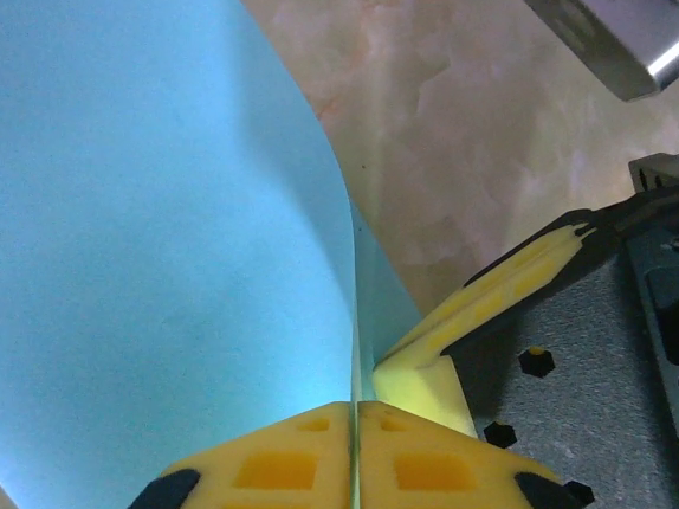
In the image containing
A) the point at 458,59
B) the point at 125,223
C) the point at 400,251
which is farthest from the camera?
the point at 458,59

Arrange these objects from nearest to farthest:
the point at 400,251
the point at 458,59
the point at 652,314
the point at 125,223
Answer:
the point at 652,314
the point at 125,223
the point at 400,251
the point at 458,59

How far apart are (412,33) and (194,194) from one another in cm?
9.4

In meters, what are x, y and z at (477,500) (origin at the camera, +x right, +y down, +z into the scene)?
(0.017, 0.031, 0.058)

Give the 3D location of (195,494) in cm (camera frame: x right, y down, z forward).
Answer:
(-1.8, 3.1, 6.0)

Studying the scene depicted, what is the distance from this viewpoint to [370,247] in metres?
0.133

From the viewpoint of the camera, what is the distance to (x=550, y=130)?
0.595 feet

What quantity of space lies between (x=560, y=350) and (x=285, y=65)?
10.1 centimetres

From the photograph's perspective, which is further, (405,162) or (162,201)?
(405,162)

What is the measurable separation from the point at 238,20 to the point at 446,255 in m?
0.091

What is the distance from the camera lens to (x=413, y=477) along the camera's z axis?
7.2 centimetres

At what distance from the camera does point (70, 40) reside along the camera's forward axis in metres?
0.105

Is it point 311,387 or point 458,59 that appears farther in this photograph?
point 458,59

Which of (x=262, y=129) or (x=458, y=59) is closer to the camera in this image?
(x=262, y=129)

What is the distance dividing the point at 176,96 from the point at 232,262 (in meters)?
0.043

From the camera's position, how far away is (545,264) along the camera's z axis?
9.6 cm

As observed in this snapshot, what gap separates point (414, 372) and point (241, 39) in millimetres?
96

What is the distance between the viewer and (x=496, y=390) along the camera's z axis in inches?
3.46

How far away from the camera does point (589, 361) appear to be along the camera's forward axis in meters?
0.080

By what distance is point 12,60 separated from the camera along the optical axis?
0.099 meters

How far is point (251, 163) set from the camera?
0.119 metres

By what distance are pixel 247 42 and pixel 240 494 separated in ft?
0.362

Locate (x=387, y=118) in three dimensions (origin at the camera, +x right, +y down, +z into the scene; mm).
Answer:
(15, -42, 144)
